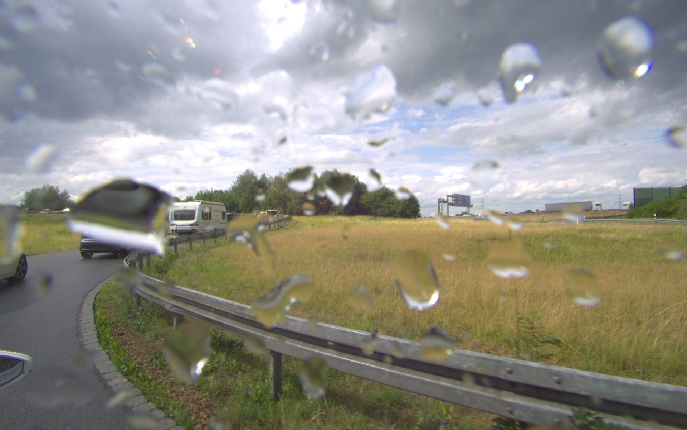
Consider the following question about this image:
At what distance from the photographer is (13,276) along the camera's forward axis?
857 centimetres

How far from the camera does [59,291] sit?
25.4 ft

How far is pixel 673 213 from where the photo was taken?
60.1 m

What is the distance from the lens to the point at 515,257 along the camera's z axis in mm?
18083

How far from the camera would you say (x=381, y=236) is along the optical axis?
26746mm

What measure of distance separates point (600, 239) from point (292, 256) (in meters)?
21.1

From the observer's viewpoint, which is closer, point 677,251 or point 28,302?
point 28,302

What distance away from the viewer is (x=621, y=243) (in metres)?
22.2

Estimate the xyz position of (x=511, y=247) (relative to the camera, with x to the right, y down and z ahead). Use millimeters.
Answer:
(10302, 1544, 21622)

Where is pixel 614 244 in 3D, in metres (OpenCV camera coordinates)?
(16.80, 1.39, 21.83)

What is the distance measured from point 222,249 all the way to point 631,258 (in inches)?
798

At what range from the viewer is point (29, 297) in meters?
7.06

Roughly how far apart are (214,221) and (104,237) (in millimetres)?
13638

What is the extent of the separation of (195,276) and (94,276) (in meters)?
2.95

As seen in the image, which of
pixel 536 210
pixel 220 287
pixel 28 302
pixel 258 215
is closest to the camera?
pixel 28 302

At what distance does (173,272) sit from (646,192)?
94.4m

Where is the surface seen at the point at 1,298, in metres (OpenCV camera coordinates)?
(-6.86, 1.47, 7.04)

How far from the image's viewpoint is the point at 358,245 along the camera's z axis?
68.6ft

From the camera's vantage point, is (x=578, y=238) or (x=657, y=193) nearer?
(x=578, y=238)

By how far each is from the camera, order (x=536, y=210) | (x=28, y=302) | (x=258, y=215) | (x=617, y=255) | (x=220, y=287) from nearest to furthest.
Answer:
(x=28, y=302)
(x=220, y=287)
(x=617, y=255)
(x=258, y=215)
(x=536, y=210)

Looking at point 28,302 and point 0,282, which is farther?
point 0,282

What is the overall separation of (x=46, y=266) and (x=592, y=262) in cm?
2230

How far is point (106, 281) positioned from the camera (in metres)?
9.08
